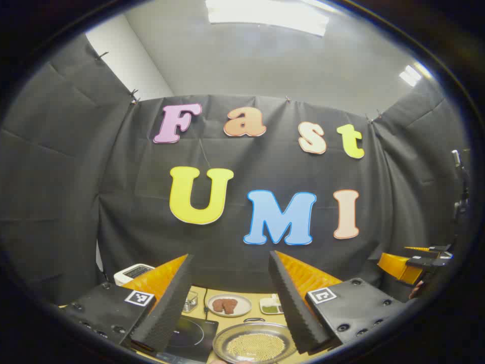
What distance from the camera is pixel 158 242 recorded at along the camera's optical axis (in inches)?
29.93

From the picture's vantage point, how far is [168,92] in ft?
6.556

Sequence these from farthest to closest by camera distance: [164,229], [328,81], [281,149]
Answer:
[328,81] > [281,149] > [164,229]

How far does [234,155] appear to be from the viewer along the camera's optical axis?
0.881 metres

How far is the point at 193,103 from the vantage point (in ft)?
3.175

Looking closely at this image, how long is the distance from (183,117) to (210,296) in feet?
4.108

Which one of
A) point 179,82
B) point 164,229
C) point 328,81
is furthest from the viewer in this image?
point 179,82

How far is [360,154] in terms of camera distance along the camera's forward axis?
34.90 inches

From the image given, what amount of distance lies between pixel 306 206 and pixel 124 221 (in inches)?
42.02

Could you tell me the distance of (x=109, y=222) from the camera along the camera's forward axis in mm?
741

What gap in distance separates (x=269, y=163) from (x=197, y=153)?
41.4 centimetres

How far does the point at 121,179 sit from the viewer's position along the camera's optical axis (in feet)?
2.607

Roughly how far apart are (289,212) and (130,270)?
878 mm

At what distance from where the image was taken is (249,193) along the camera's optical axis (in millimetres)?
831

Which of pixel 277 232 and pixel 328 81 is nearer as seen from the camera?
pixel 277 232

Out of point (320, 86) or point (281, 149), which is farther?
point (320, 86)

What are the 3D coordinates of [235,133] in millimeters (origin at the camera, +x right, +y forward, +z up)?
(-39, 914, 327)

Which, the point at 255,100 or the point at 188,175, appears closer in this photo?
the point at 188,175

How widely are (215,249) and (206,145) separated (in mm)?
659

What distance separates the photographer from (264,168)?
865 millimetres

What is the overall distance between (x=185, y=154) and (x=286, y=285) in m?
0.905

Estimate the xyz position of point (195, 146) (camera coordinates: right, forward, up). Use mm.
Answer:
(-265, 890, 233)

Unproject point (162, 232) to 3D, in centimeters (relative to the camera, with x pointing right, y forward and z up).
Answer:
(-43.5, 77.0, -31.6)
